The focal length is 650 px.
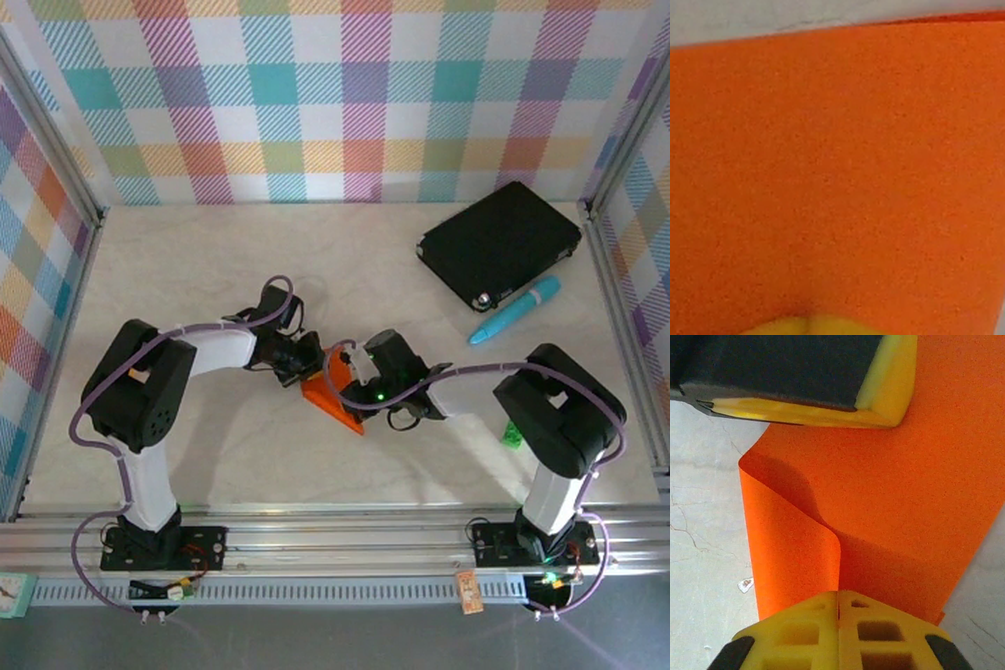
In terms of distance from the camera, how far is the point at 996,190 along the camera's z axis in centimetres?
10.8

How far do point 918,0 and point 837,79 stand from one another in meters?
0.016

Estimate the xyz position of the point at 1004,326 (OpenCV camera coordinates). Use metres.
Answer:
(0.035, 0.033, 0.141)

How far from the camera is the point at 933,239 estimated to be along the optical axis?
0.103 m

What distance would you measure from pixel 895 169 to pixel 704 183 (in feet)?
0.096

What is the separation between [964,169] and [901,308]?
0.025 metres

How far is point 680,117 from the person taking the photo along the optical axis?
0.066m

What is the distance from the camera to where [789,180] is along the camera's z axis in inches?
3.10

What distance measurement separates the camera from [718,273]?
3.10 inches

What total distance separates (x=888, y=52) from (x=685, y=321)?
41 mm

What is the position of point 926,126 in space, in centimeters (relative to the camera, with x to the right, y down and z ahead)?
(1.2, -0.6, 9.0)

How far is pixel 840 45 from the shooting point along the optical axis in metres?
0.075

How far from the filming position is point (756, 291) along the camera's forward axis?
8.4 cm

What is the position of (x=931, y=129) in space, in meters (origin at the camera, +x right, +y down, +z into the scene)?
(0.013, -0.005, 0.091)

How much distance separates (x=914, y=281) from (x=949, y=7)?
0.143 ft

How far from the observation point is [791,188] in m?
0.080

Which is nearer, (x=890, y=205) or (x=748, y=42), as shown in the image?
(x=748, y=42)

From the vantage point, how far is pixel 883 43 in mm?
79
